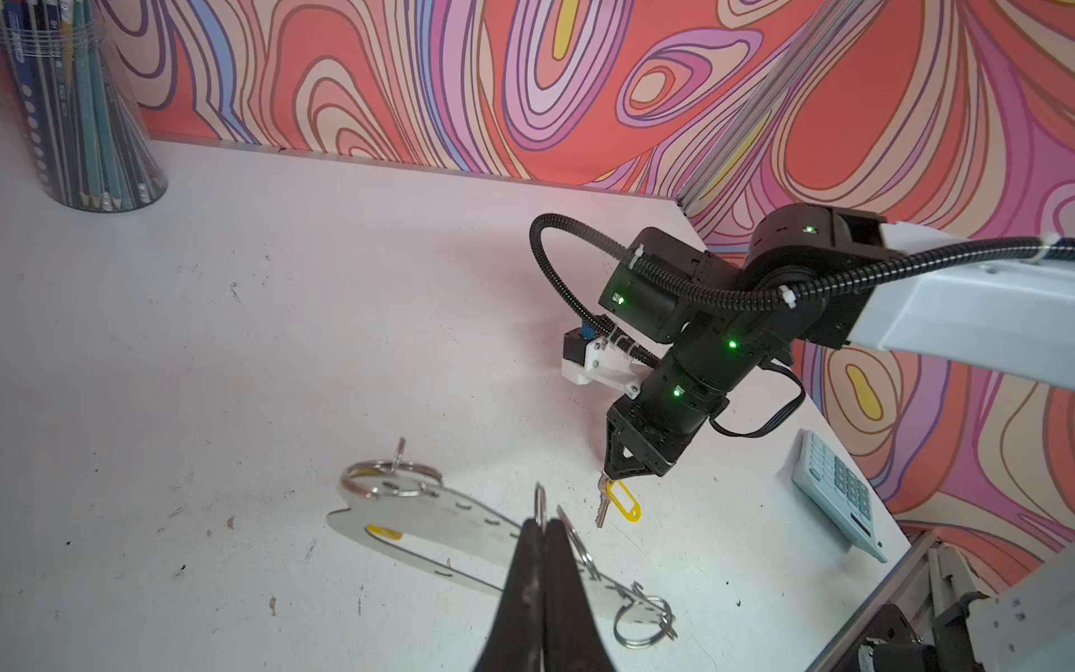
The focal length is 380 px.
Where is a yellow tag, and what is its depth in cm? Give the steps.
Location: (632, 514)
Edge pixels: (608, 481), (638, 519)
Size in pixels = sqrt((638 - 608)^2 + (519 - 481)^2) = 48 px
Actual size ≈ 5.0 cm
Distance = focal length * actual size / size in pixels = 380 * 5.0 / 48 = 39.6 cm
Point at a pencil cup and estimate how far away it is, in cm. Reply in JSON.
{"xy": [98, 171], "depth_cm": 33.5}
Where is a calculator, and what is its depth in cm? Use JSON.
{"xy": [823, 477], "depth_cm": 52.7}
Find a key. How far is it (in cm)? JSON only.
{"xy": [602, 502], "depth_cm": 40.3}
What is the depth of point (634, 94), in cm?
66.1
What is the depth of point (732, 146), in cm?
81.7
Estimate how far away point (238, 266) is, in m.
0.381
